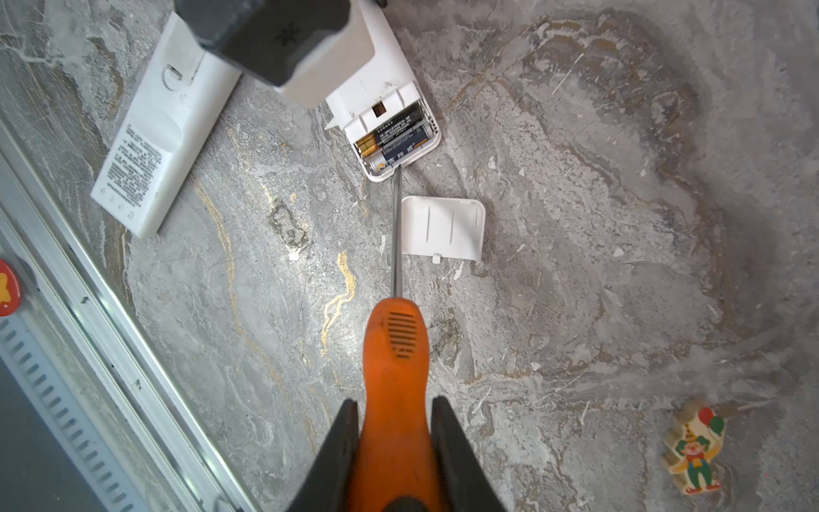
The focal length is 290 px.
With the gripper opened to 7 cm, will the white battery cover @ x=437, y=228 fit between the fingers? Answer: Yep.
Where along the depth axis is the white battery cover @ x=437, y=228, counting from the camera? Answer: 19.0 cm.
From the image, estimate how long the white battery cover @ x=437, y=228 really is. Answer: 5.4 cm.
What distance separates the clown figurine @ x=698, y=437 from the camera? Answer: 18.0 cm.
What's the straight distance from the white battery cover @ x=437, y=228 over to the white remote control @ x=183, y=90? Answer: 18.2 cm.
